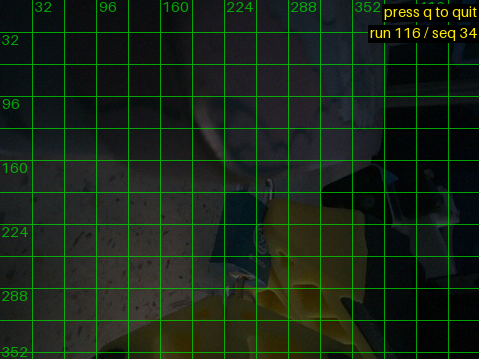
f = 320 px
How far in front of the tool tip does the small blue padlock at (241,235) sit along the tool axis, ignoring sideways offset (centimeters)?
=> about 2.0 cm
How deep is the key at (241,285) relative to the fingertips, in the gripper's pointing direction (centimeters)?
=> about 1.5 cm
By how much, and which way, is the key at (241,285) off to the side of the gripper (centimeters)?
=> right 0.5 cm
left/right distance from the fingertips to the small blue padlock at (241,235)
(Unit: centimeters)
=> right 0.5 cm
